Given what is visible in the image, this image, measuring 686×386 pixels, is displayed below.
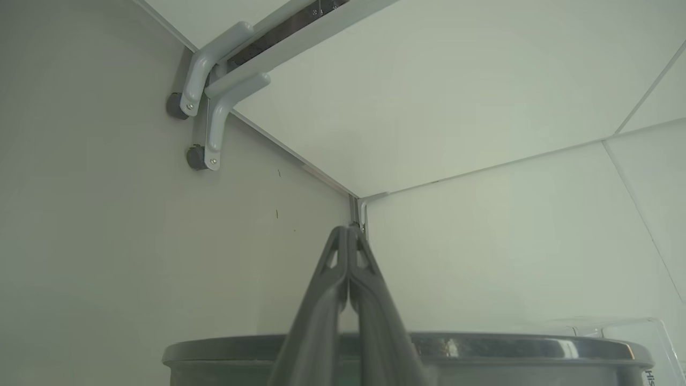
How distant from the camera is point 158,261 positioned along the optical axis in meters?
0.441

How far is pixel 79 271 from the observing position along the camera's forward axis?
1.118 feet

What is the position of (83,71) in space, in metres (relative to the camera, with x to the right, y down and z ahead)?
(-0.400, -0.205, 0.376)

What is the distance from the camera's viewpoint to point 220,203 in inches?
22.69

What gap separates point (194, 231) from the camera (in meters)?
0.508

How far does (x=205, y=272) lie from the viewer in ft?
1.690

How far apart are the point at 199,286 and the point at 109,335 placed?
15.4cm

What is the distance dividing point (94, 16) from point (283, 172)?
51.7cm

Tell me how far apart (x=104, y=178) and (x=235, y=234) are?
26.6cm

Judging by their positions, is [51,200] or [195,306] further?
[195,306]

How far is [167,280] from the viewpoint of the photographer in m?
0.448

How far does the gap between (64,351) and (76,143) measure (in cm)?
28.2

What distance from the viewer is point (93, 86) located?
38.7 centimetres

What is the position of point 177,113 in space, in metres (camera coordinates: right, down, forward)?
(-0.328, -0.179, 0.503)

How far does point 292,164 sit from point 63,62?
22.65 inches

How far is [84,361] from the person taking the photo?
32.6 cm

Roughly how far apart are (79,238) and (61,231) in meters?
0.022

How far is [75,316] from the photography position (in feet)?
1.072

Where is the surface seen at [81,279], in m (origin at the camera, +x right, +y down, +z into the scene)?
(-0.361, 0.103, 0.341)
